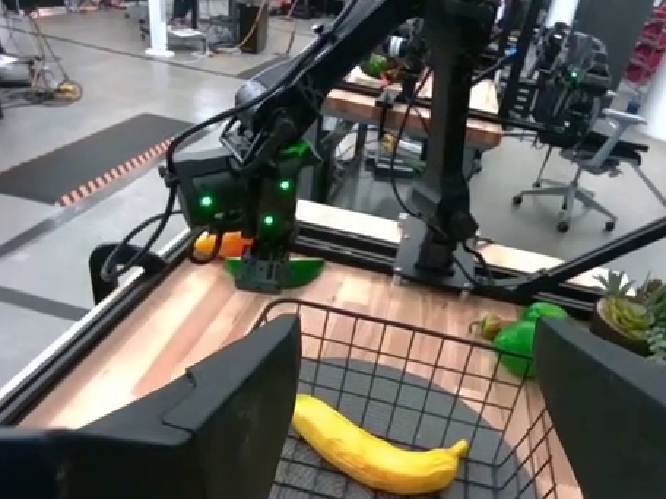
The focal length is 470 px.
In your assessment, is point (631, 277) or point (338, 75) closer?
point (338, 75)

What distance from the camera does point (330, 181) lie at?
2.329 meters

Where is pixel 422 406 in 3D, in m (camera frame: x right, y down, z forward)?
(0.101, 0.176, 0.520)

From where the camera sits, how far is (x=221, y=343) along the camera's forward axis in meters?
0.577

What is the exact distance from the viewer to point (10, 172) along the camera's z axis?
2.684 m

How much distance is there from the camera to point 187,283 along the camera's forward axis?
666 mm

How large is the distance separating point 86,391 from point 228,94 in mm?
4240

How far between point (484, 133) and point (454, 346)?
43.90 inches

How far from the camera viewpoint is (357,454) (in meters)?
0.433

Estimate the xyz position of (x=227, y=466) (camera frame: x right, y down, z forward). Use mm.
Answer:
(-15, 31, 69)

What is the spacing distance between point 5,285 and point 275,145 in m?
1.857

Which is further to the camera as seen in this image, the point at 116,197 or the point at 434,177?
the point at 116,197

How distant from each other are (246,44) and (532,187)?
12.595 feet

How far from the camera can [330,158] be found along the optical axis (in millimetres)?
2262

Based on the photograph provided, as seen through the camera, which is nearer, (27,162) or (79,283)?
(79,283)

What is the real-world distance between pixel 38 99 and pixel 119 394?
153.28 inches

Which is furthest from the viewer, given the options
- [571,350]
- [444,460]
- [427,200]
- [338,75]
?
[427,200]

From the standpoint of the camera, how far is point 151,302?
2.056 ft

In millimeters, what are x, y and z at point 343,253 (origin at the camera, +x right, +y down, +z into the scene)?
(19, 6, 751)

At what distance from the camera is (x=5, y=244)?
7.041 ft

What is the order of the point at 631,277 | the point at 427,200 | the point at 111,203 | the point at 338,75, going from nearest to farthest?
the point at 338,75, the point at 427,200, the point at 631,277, the point at 111,203

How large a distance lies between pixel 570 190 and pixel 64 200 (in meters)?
2.908

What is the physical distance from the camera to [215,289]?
663 millimetres
